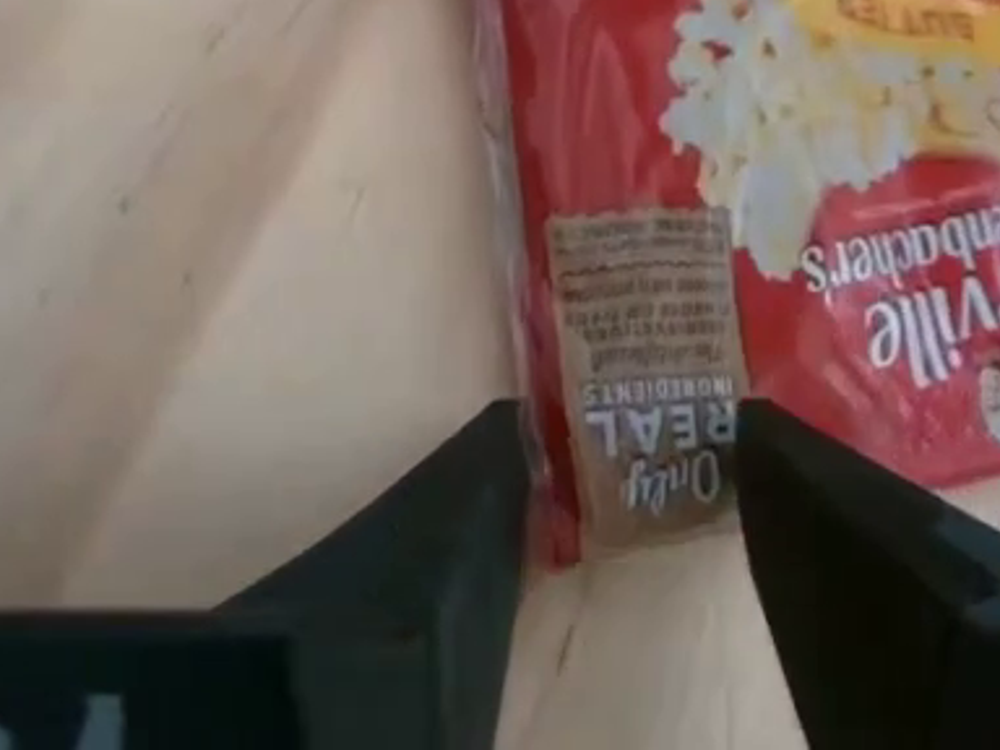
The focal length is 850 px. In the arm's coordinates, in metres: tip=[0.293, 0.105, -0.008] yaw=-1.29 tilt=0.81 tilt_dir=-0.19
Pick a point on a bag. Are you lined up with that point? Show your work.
Bag: at (863, 214)
Going straight down, the gripper lands at: (645, 429)
Offset right in the picture ~ 0.036 m
Offset up in the picture ~ 0.034 m
Picture right, in the arm's axes = (cos(yaw), sin(yaw)) = (cos(-1.29), sin(-1.29)) = (0.277, -0.961)
Picture up, in the arm's axes = (-sin(yaw), cos(yaw)) = (0.961, 0.277)
Move = offset right * picture right + offset up * picture up = 0.036 * (0.277, -0.961) + 0.034 * (0.961, 0.277) = (0.043, -0.025) m
New position = tip + move = (0.293, 0.105) + (0.043, -0.025) = (0.336, 0.080) m
Distance to move = sqrt(0.043**2 + (-0.025)**2) = 0.050 m
Lined up (within 0.02 m)? 0.050 >= 0.02, so no
